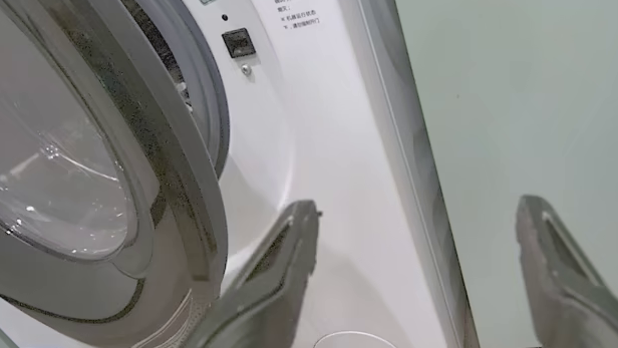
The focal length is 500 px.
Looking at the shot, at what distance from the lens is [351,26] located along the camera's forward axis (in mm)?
364

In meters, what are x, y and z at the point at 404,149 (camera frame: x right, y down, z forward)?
(0.084, -0.020, 0.428)

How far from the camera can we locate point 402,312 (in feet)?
1.75

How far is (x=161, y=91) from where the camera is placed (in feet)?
0.97

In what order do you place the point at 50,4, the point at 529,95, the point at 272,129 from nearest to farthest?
the point at 50,4, the point at 529,95, the point at 272,129

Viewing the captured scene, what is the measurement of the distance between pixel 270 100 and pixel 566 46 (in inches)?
9.75

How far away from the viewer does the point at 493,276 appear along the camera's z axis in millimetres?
475

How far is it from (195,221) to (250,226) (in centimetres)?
20.5

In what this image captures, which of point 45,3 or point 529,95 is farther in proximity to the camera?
point 529,95

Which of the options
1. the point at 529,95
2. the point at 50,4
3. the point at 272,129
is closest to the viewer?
the point at 50,4

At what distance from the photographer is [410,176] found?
0.44 meters

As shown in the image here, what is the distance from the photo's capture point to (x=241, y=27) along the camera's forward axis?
40.4 centimetres

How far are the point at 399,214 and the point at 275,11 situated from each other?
0.690 ft

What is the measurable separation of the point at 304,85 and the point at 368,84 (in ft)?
0.17

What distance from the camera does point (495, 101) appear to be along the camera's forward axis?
36.9 cm

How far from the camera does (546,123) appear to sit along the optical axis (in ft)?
1.21

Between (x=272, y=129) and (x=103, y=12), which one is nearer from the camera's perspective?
(x=103, y=12)

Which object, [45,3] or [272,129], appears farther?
[272,129]

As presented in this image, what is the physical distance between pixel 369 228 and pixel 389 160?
81mm

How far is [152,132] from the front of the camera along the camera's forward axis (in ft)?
0.98

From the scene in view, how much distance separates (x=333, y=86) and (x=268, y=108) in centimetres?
7.4

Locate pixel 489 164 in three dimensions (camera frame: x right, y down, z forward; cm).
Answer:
(15.4, -0.6, 40.4)

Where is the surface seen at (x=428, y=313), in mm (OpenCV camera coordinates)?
(128, 150, 523)
